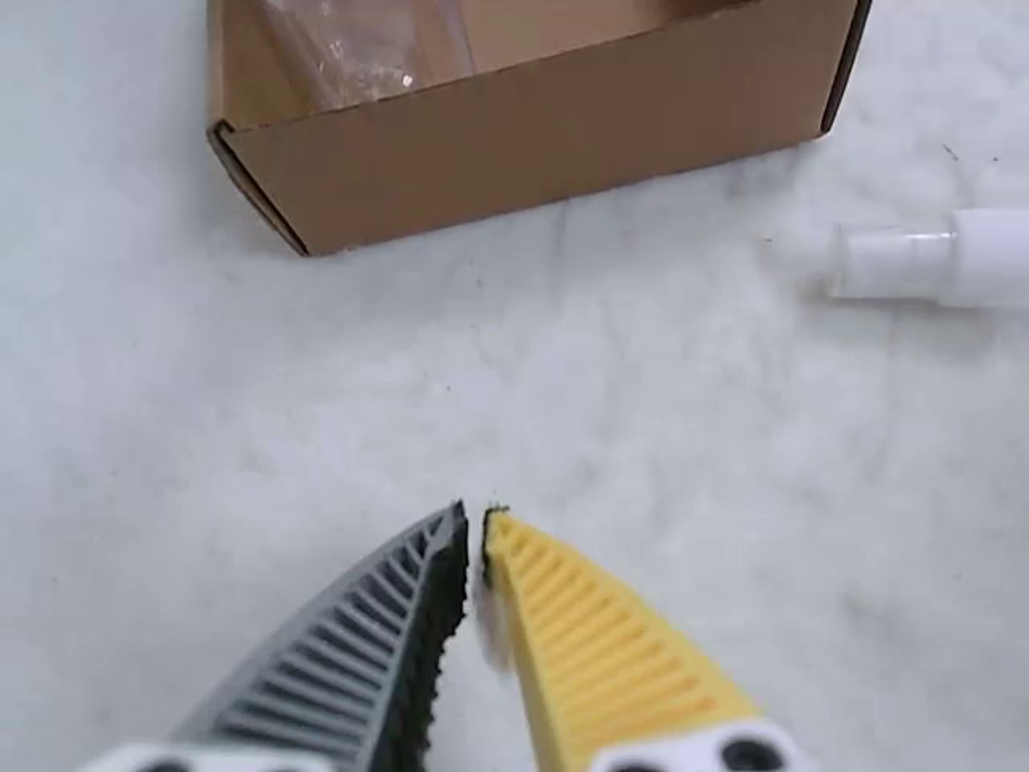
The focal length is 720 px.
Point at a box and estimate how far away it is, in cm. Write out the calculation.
Position in the image: (529, 121)
Edges: (208, 127), (830, 127)
Span in pixels = 830 - 208 = 622 px
Actual span ≈ 16.4 cm
Distance from the camera = focal length · actual span / span in pixels = 720 · 16.4 / 622 = 19.0 cm
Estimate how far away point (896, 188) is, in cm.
19.7
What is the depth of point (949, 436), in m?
0.169
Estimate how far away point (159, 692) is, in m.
0.173
